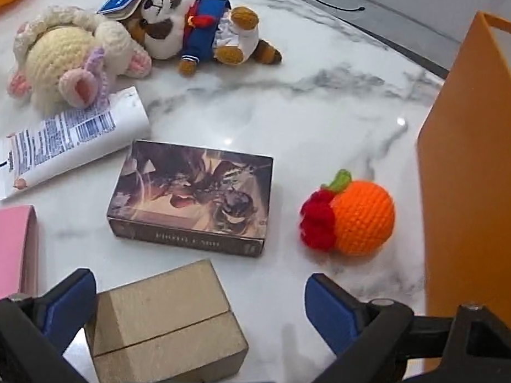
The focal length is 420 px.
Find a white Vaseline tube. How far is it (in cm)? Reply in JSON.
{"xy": [71, 140], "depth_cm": 25.3}
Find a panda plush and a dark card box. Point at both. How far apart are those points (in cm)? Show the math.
Panda plush: pixel (192, 24), depth ≈ 29.6 cm
Dark card box: pixel (192, 198), depth ≈ 22.5 cm
Offset across the image ≈ 12.7 cm
Depth offset = 29.6 - 22.5 = 7.1 cm
Straight-line distance = √(offset across the image² + depth offset²) = √(12.7² + 7.1²) = 14.5 cm
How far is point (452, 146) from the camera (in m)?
0.21
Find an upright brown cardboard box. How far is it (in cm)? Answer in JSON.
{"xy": [165, 322], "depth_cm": 15.1}
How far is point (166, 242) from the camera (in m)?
0.23
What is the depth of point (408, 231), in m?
0.24
